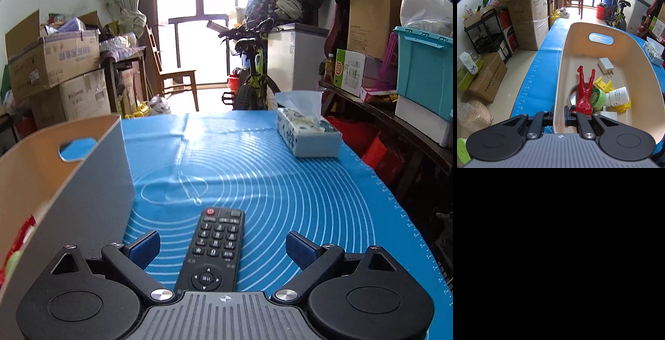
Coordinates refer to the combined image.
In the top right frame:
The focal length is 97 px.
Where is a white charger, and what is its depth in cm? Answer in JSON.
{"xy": [605, 65], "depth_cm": 26.7}
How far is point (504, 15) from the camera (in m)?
0.61
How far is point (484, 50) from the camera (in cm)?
68.7
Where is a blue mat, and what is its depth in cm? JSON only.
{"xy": [540, 72], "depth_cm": 28.3}
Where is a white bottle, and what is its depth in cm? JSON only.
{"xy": [619, 96], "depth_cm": 17.9}
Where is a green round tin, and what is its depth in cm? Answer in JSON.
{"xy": [598, 98], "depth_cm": 18.9}
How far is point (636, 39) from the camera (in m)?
0.45
